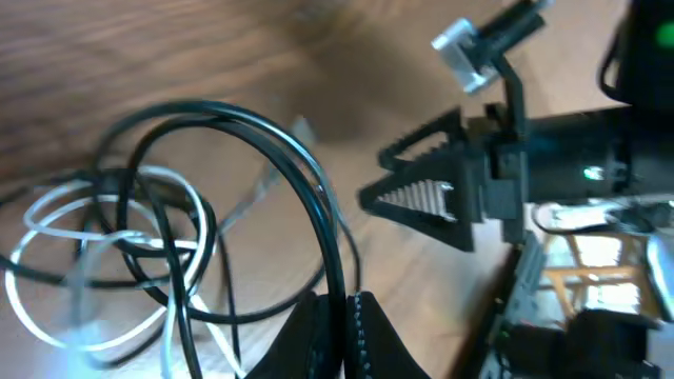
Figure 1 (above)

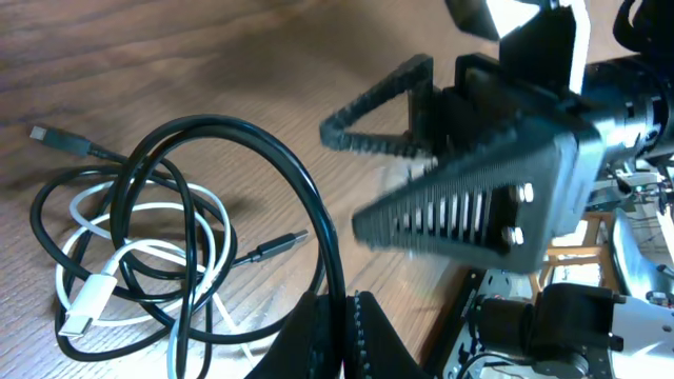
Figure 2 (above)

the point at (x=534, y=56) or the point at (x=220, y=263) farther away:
point at (x=220, y=263)
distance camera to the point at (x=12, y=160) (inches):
7.4
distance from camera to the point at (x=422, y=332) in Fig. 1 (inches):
14.9
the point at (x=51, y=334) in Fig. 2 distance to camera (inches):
7.5
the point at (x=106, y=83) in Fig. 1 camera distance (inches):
9.2
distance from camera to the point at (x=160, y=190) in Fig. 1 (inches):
9.5
